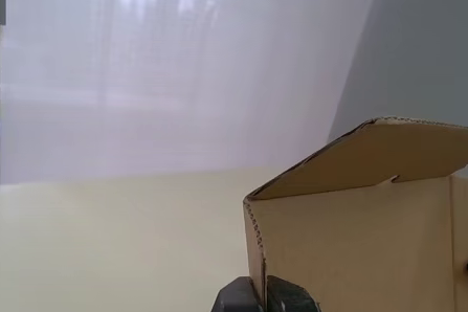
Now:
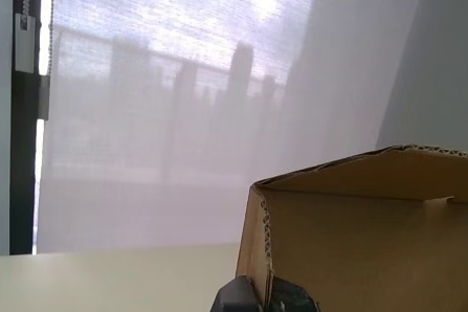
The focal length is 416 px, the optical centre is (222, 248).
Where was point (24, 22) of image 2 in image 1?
out of view
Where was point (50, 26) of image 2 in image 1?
out of view
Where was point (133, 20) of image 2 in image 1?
out of view
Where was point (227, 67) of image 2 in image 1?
out of view
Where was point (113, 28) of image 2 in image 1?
out of view
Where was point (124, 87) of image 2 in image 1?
out of view
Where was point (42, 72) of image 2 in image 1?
out of view
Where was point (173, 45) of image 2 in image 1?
out of view
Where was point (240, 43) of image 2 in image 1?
out of view
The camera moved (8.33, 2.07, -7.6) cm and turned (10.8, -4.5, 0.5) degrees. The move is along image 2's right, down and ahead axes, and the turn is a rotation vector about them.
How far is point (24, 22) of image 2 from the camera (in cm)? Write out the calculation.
Same point in image 1: out of view, so can't triangulate
Estimated depth ≈ 60.7 cm
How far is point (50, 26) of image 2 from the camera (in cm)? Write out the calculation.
Same point in image 1: out of view, so can't triangulate
Estimated depth ≈ 63.5 cm
